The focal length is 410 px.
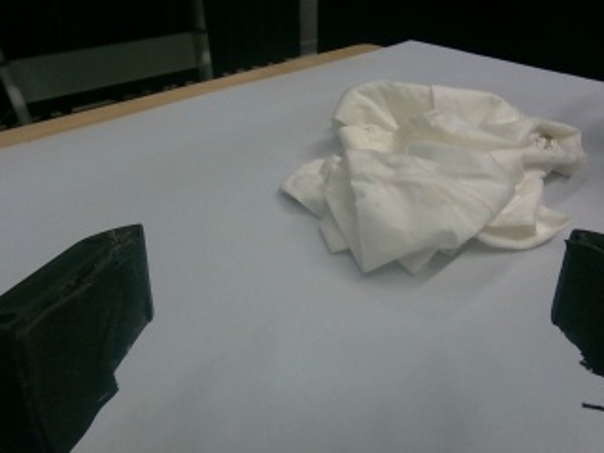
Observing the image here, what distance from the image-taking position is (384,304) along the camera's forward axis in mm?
217

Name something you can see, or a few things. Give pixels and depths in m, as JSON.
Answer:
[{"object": "cloth", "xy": [427, 180], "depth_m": 0.226}]

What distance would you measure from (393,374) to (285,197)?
156mm

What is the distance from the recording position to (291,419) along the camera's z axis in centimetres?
16.7

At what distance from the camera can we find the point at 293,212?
286 mm

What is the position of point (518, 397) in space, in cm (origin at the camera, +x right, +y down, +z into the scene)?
(9.4, 7.4, 17.3)

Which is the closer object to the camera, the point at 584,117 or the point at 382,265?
the point at 382,265

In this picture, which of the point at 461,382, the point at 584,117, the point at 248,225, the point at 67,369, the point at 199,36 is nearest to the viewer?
the point at 67,369

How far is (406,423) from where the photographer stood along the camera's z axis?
0.17m

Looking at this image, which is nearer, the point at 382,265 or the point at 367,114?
the point at 382,265

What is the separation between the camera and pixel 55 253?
0.25 meters

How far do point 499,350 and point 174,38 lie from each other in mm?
2050

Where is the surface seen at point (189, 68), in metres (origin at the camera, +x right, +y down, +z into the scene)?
(-0.544, -0.767, 2.004)

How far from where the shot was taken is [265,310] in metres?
0.21

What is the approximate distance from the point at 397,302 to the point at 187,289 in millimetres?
114

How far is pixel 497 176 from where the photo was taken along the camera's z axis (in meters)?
0.23

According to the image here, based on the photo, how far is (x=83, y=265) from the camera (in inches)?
2.74

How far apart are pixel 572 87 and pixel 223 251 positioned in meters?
0.49
